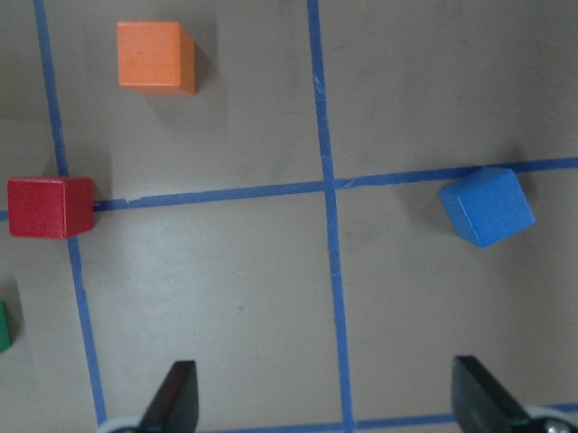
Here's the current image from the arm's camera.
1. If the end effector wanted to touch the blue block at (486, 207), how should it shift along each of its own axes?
0.144 meters to the right / 0.046 meters up / 0.182 meters forward
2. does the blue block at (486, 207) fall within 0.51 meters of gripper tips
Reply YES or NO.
YES
